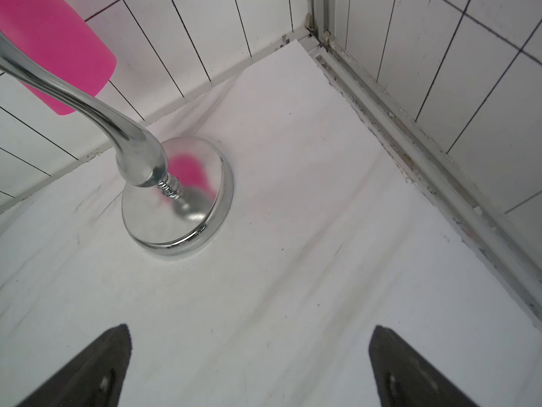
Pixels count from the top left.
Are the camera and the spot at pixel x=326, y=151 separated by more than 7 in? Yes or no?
yes
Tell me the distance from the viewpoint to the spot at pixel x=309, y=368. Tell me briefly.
Somewhere near 9 in.
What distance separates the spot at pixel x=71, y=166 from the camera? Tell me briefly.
Around 16 in.
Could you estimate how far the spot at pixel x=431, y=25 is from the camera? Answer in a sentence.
I'd estimate 11 in.
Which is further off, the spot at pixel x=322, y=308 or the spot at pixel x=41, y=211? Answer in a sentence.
The spot at pixel x=41, y=211 is the more distant one.
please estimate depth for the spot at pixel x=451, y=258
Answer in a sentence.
Its depth is about 10 in.
